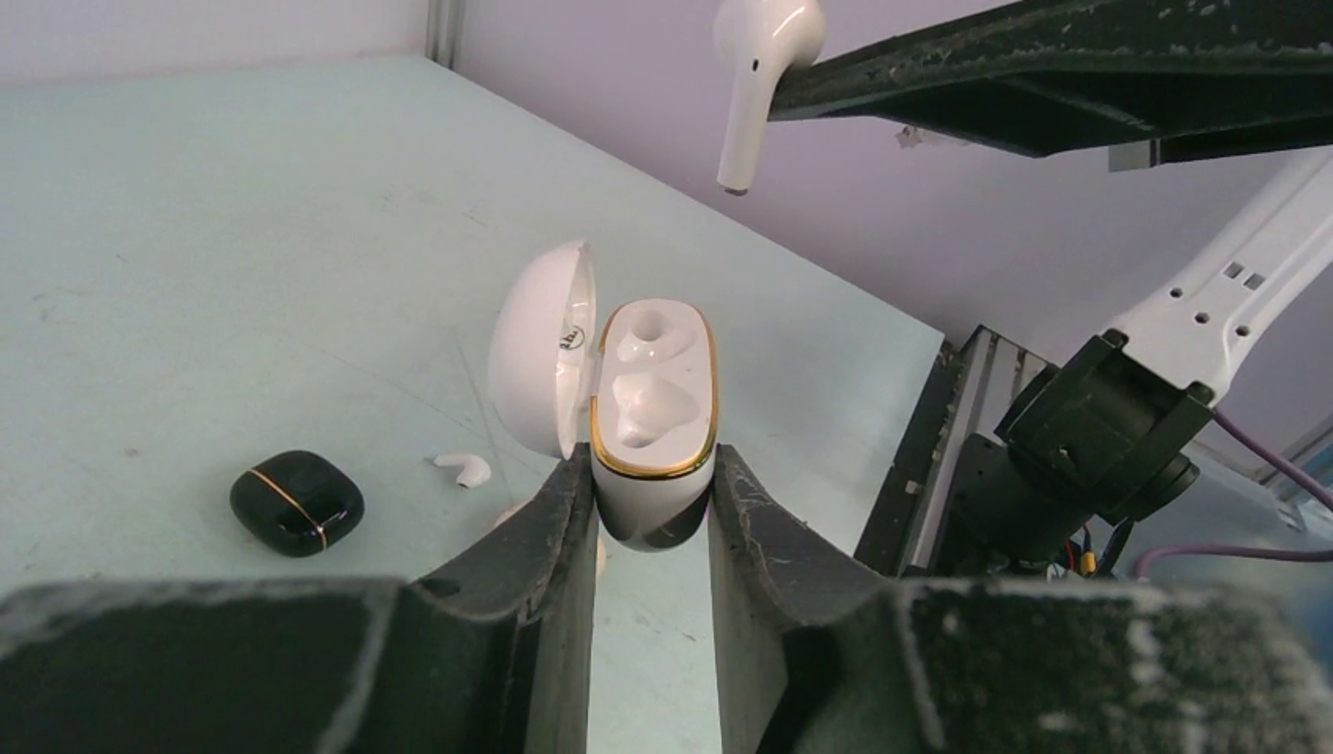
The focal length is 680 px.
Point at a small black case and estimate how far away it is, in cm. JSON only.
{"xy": [297, 503], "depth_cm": 29.7}
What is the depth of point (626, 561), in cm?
35.6
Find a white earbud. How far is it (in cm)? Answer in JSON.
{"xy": [473, 475], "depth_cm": 35.5}
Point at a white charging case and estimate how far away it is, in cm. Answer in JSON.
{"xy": [645, 384], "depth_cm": 12.5}
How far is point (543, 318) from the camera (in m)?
0.11
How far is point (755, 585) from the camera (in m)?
0.08
